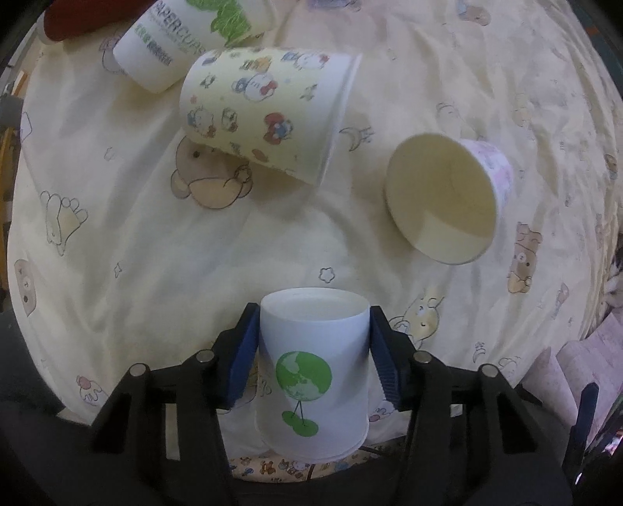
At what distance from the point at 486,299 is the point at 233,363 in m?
0.20

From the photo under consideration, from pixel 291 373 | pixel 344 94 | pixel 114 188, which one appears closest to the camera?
pixel 344 94

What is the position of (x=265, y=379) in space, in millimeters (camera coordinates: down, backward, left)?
(61, -99, 22)

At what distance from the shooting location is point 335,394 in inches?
3.54

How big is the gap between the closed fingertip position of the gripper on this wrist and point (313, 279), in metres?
0.02

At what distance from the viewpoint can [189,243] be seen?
12.8cm

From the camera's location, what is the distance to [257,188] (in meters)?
0.13

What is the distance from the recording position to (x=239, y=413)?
143mm

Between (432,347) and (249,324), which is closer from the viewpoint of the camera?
(249,324)

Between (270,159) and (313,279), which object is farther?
(313,279)

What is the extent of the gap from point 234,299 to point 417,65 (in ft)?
0.68

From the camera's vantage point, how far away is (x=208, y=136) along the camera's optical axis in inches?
3.56

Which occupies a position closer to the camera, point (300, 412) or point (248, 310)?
point (300, 412)

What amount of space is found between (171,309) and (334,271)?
100mm

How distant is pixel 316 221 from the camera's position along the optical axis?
137 millimetres

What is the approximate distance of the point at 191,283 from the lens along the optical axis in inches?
4.92

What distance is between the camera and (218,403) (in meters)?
0.06

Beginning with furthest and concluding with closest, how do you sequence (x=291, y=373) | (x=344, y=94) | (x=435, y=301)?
(x=435, y=301) > (x=291, y=373) > (x=344, y=94)

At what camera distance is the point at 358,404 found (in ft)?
0.32

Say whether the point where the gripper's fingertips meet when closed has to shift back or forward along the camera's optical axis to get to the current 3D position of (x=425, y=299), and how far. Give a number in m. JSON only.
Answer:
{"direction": "forward", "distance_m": 0.027}

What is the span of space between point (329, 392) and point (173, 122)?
0.17 m

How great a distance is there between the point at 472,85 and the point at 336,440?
27.0 centimetres

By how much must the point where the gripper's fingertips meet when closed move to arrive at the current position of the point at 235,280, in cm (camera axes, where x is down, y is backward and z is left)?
(-1.7, 0.0, 4.4)

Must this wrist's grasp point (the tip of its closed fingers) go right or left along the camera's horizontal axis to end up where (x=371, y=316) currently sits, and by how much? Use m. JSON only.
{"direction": "right", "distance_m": 0.028}

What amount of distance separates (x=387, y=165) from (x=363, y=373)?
4.63 inches

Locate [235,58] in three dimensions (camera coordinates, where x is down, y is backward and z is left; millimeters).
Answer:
(-79, -71, 32)

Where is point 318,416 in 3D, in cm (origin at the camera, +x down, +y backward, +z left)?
(7.5, -8.8, -0.3)
